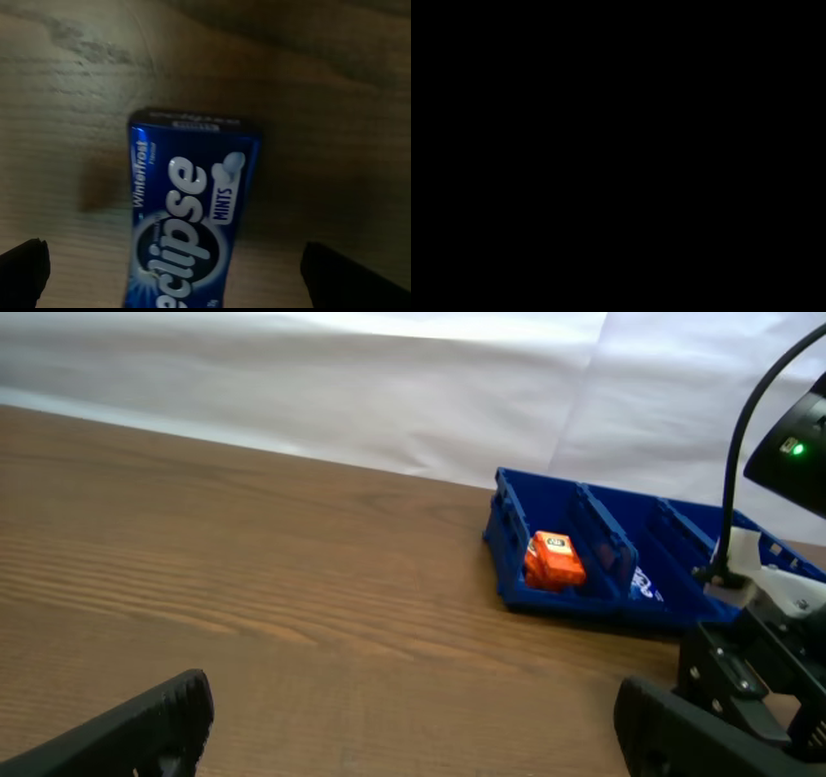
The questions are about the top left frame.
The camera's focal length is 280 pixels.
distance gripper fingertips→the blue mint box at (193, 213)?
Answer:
2.2 centimeters
